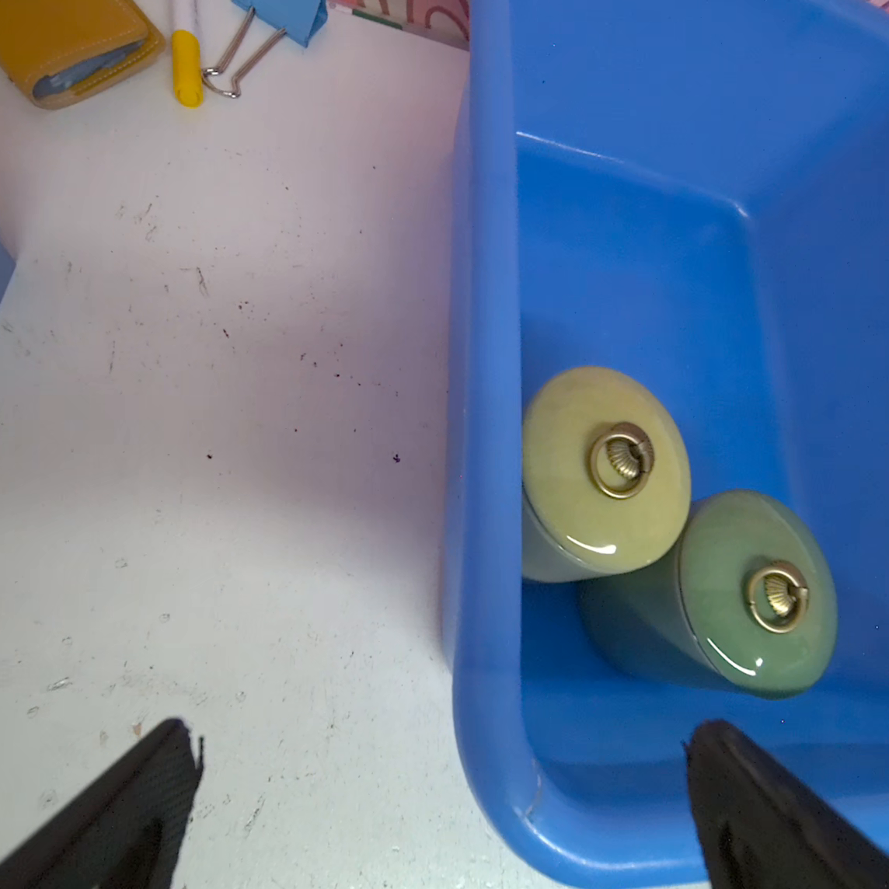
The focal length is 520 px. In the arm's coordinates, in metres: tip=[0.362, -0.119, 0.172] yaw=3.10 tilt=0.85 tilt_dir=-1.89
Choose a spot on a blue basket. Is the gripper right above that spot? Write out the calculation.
Blue basket: pixel (730, 224)
Where the gripper would land: (334, 692)
Offset right in the picture ≈ 0.278 m
Offset up in the picture ≈ 0.307 m
Picture right, in the arm's axes = (cos(yaw), sin(yaw)) = (cos(3.10), sin(3.10)) = (-0.999, 0.042)
Picture up, in the arm's axes = (-sin(yaw), cos(yaw)) = (-0.042, -0.999)
Move = offset right × picture right + offset up × picture up = 0.278 × (-0.999, 0.042) + 0.307 × (-0.042, -0.999) = (-0.291, -0.295) m
Target = tip + move = (0.362, -0.119) + (-0.291, -0.295) = (0.071, -0.414) m
Length of the move = √((-0.291)² + (-0.295)²) = 0.414 m
Lined up (within 0.02 m)? 0.414 ≥ 0.02, so no
